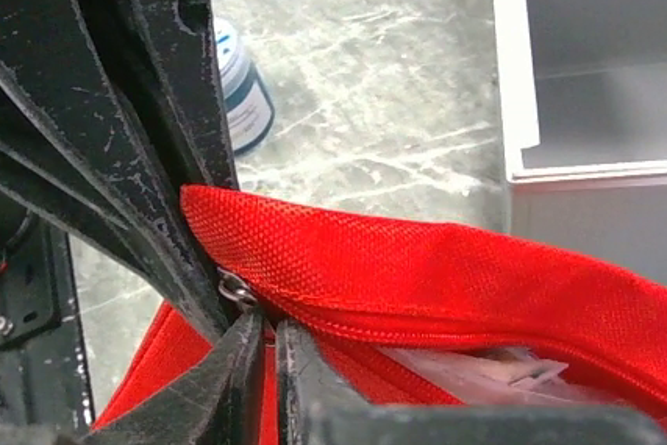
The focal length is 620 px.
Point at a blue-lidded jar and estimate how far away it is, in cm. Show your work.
Location: (249, 106)
Opposite edges: (235, 28), (256, 144)
Size in the image = sqrt((256 - 235)^2 + (144 - 28)^2) = 118 px
Real size ≈ 7.9 cm
Depth = focal length * real size / size in the image = 620 * 7.9 / 118 = 41.5 cm
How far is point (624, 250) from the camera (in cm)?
27.2
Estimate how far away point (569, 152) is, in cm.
35.8
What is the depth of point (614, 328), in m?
0.16
